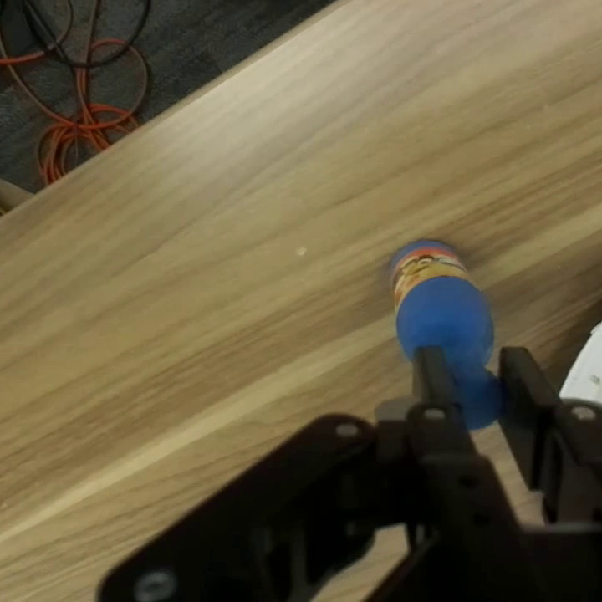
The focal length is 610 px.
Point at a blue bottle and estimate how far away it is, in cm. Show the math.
Position in the image: (440, 303)
Edge pixels: (399, 339), (493, 329)
Apparent span = sqrt((493 - 399)^2 + (339 - 329)^2) = 95 px
True span: about 3.2 cm
Depth = focal length * true span / apparent span = 610 * 3.2 / 95 = 20.5 cm
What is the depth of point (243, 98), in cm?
24.0
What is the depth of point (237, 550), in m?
0.088
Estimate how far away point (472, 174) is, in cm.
25.0
